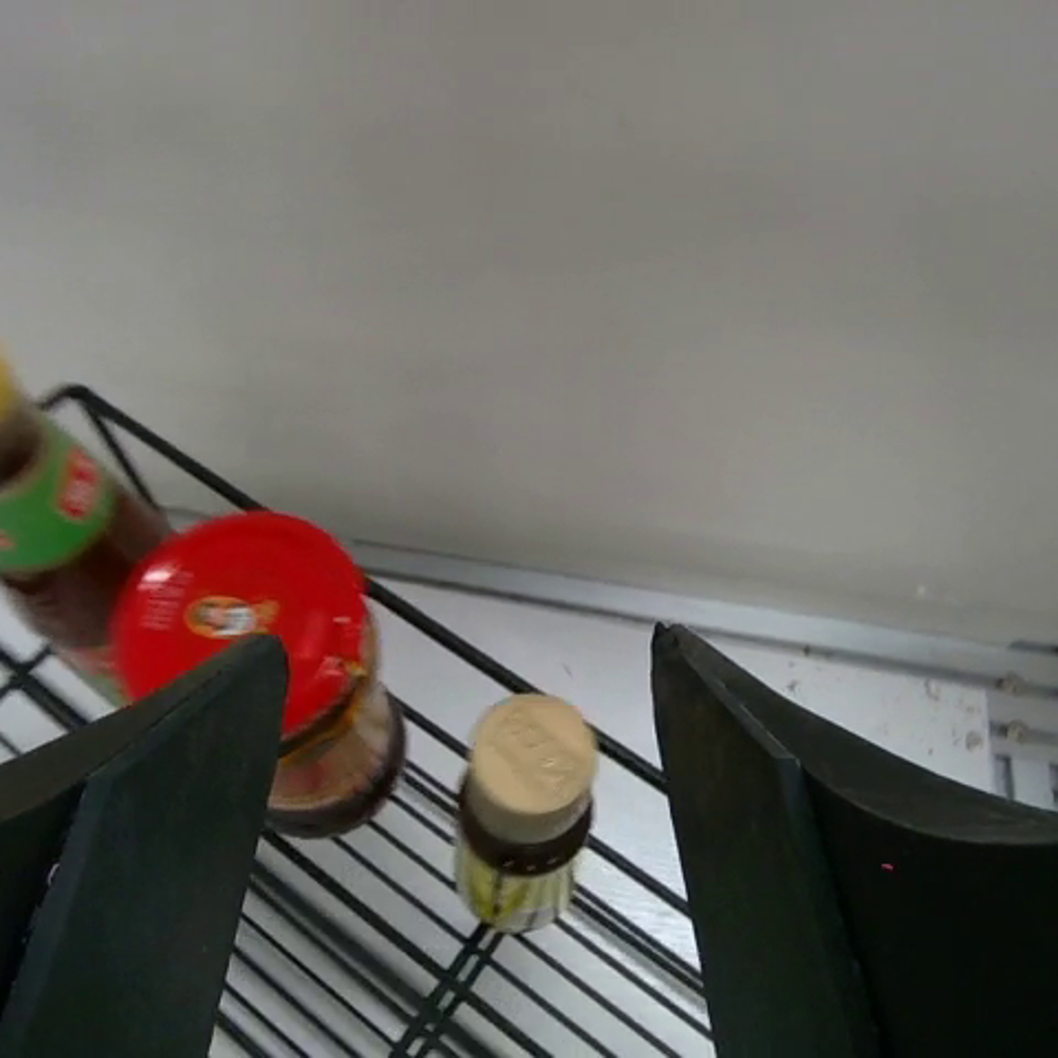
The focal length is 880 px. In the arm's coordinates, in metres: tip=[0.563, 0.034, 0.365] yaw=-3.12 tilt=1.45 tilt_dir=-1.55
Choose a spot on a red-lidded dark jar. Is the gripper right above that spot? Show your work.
Red-lidded dark jar: at (245, 574)
Spot straight below the gripper: (473, 747)
Error right in the picture ~ -0.061 m
Error up in the picture ~ 0.052 m
Picture right, in the arm's axes = (cos(yaw), sin(yaw)) = (cos(-3.12), sin(-3.12)) = (-1.000, -0.022)
Picture up, in the arm's axes = (-sin(yaw), cos(yaw)) = (0.022, -1.000)
Move = error right * picture right + error up * picture up = -0.061 * (-1.000, -0.022) + 0.052 * (0.022, -1.000) = (0.062, -0.051) m
Goal = tip + move = (0.563, 0.034) + (0.062, -0.051) = (0.625, -0.017) m
Length of the move = sqrt(0.062**2 + (-0.051)**2) = 0.080 m
Lined up (within 0.02 m)? 0.080 >= 0.02, so no
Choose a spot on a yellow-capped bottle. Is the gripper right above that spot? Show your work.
Yellow-capped bottle: at (45, 516)
Spot straight below the gripper: (473, 747)
Error right in the picture ~ -0.114 m
Error up in the picture ~ 0.064 m
Picture right, in the arm's axes = (cos(yaw), sin(yaw)) = (cos(-3.12), sin(-3.12)) = (-1.000, -0.022)
Picture up, in the arm's axes = (-sin(yaw), cos(yaw)) = (0.022, -1.000)
Move = error right * picture right + error up * picture up = -0.114 * (-1.000, -0.022) + 0.064 * (0.022, -1.000) = (0.115, -0.061) m
Goal = tip + move = (0.563, 0.034) + (0.115, -0.061) = (0.678, -0.027) m
Length of the move = sqrt(0.115**2 + (-0.061)**2) = 0.130 m
Lined up (within 0.02 m)? 0.130 >= 0.02, so no
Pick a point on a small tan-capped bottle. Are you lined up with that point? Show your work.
Small tan-capped bottle: at (525, 792)
Spot straight below the gripper: (473, 747)
Error right in the picture ~ 0.012 m
Error up in the picture ~ -0.009 m
Picture right, in the arm's axes = (cos(yaw), sin(yaw)) = (cos(-3.12), sin(-3.12)) = (-1.000, -0.022)
Picture up, in the arm's axes = (-sin(yaw), cos(yaw)) = (0.022, -1.000)
Move = error right * picture right + error up * picture up = 0.012 * (-1.000, -0.022) + (-0.009) * (0.022, -1.000) = (-0.012, 0.009) m
Goal = tip + move = (0.563, 0.034) + (-0.012, 0.009) = (0.551, 0.043) m
Length of the move = sqrt((-0.012)**2 + 0.009**2) = 0.015 m
Lined up (within 0.02 m)? 0.015 < 0.02, so yes
